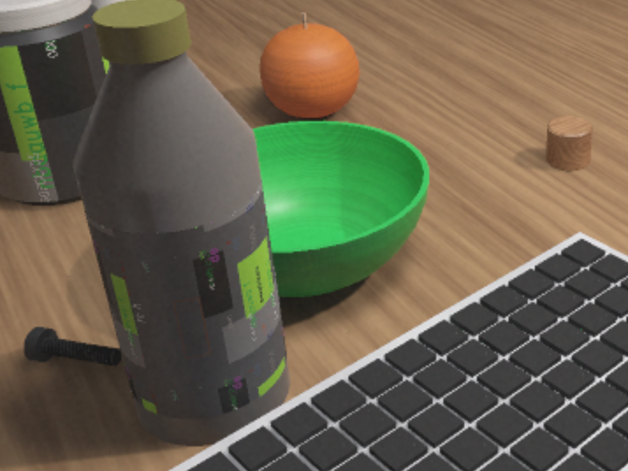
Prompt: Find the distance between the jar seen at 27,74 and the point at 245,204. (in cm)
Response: ~22.7cm.

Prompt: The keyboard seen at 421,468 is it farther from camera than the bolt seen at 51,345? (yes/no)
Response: No.

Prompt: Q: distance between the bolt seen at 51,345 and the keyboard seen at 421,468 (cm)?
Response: ~18.8cm.

